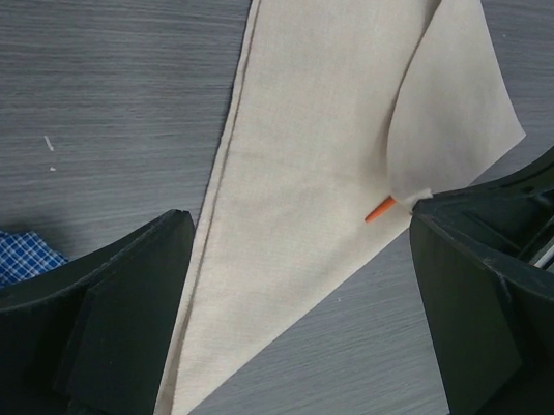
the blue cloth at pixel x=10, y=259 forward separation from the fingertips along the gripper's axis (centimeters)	4
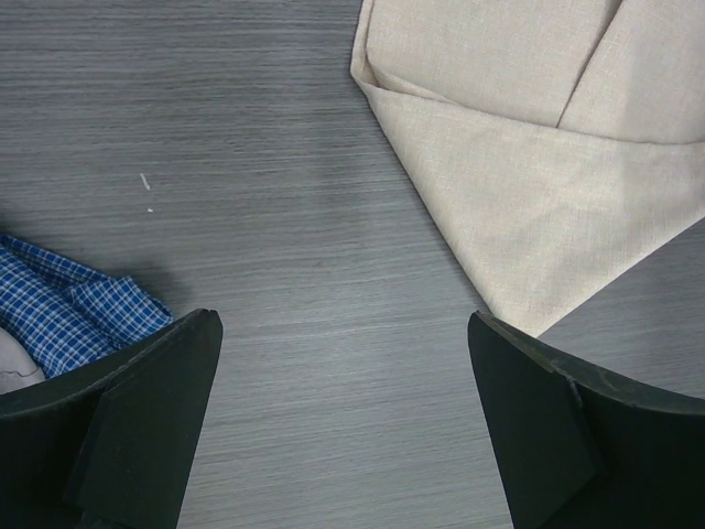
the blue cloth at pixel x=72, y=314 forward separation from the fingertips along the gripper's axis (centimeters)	5
